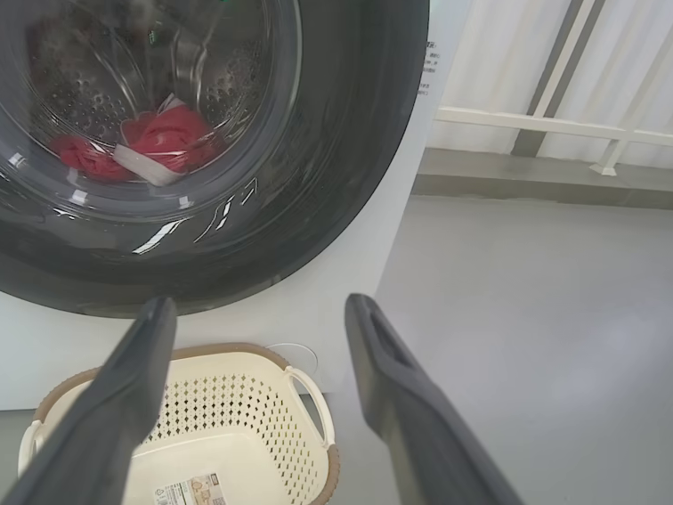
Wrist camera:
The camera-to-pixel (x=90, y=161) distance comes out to 449 millimeters.
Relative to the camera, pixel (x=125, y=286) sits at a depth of 403 millimeters.
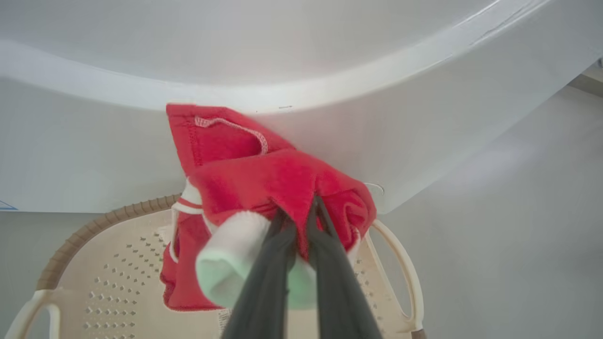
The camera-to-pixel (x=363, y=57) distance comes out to 158 millimeters.
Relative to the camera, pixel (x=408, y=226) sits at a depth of 462 millimeters.
